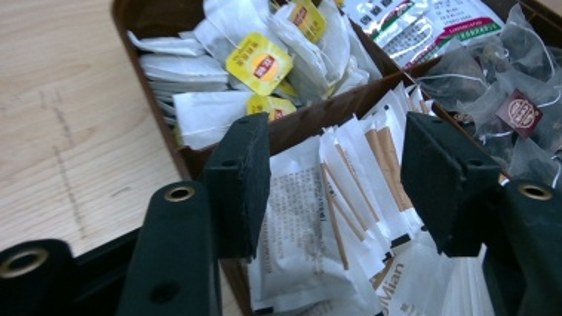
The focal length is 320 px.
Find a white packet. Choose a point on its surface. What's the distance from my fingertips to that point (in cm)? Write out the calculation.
Where the fingertips would meet: pixel (343, 152), depth ≈ 11.2 cm
White packet: pixel (300, 276), depth ≈ 12.9 cm
Forward = object depth - fingertip depth = 12.9 - 11.2 = 1.7 cm
Right of the fingertips ≈ -1.6 cm
Down from the fingertips ≈ 5.0 cm
Total distance = sqrt(forward^2 + right^2 + down^2) = sqrt(1.7^2 + (-1.6)^2 + 5.0^2) = 5.5 cm
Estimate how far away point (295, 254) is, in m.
0.13
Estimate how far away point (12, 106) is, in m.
0.20
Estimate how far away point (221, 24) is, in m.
0.19
